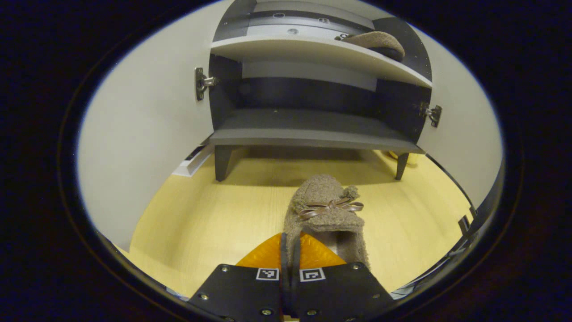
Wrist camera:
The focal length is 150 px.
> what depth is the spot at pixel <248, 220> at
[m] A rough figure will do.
0.22 m or so.
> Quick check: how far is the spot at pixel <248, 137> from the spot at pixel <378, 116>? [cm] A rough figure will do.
Estimated: 41 cm.
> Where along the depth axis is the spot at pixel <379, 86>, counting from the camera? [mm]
About 336 mm.
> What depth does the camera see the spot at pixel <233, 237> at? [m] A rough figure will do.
Roughly 0.19 m.
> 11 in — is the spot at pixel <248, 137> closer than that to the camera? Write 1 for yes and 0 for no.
1
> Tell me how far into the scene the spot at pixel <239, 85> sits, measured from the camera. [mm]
Around 334 mm.
